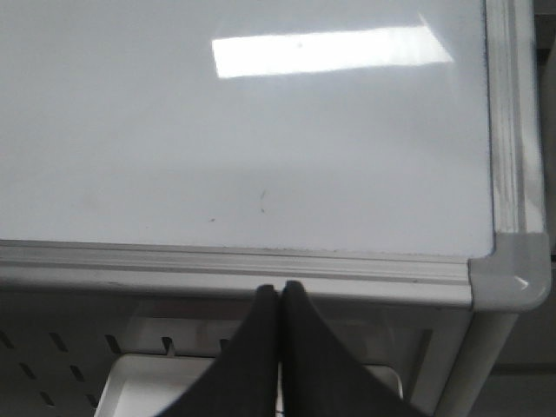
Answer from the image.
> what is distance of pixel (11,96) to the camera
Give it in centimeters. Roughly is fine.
It's roughly 20 centimeters from the lens.
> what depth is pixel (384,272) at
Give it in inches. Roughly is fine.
Close to 7 inches.
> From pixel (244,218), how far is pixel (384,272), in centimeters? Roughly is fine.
That's roughly 6 centimeters.
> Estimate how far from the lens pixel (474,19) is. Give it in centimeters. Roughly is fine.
19 centimeters from the camera.
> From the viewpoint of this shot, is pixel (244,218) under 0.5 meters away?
Yep
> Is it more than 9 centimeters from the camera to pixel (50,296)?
Yep
